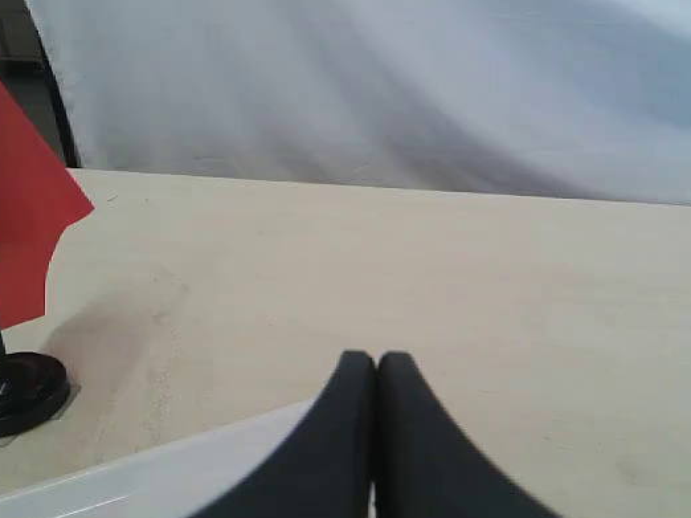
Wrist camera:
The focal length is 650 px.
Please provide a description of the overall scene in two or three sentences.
The photograph shows a pale, wood-toned tabletop with a whitish sheet hanging behind it. At the left edge there is a red, flag-like piece above a round black base, and a flat white object lies in the foreground. Two dark, tapered gripper fingers extend into the view from the bottom and meet at their tips.
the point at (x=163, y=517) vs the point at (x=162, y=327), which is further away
The point at (x=162, y=327)
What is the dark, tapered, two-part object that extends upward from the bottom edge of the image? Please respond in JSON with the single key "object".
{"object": "gripper fingers"}
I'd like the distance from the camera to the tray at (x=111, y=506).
Roughly 13.4 in
